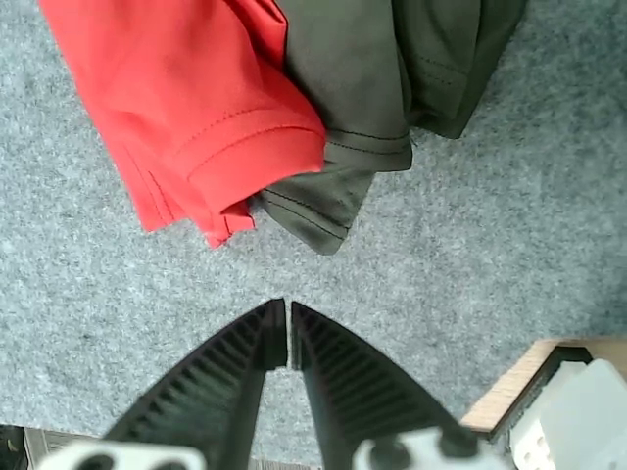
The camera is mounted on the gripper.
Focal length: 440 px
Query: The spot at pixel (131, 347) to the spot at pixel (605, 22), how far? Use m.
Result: 0.301 metres
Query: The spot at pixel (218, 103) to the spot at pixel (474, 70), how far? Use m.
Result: 0.105 metres
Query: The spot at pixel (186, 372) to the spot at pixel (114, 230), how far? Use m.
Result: 0.192 metres
